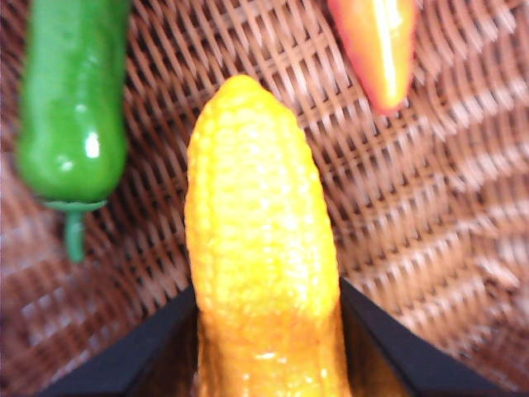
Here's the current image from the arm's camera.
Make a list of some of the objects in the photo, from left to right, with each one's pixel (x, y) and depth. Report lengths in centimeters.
1. green pepper: [71, 145], 12.0 cm
2. orange chili pepper: [377, 36], 12.8 cm
3. brown wicker basket: [428, 202], 15.2 cm

